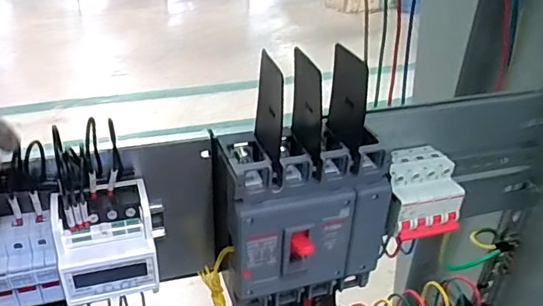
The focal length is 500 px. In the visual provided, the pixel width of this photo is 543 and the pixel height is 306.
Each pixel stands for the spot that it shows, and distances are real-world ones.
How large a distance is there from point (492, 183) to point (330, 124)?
31.1cm

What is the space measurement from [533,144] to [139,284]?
0.474 meters

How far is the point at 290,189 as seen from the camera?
415mm

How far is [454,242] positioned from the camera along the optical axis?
2.504 ft

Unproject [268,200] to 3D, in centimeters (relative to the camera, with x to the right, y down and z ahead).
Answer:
(-0.3, 4.0, 40.9)

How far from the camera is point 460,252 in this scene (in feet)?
2.488

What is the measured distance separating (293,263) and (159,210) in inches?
5.24

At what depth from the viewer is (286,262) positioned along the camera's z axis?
0.436 meters

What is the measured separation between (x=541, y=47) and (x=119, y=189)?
0.510m

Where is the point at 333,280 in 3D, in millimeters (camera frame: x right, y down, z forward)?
(61, 128, 492)

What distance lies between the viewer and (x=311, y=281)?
1.536 ft

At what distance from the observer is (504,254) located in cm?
67.2

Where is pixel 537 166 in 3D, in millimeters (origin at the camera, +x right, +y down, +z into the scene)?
(325, 18, 619)

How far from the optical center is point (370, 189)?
0.438 meters

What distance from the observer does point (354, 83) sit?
0.409 meters

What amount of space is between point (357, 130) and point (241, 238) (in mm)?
131

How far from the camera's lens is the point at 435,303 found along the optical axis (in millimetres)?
721

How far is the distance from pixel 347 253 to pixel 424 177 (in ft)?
0.357
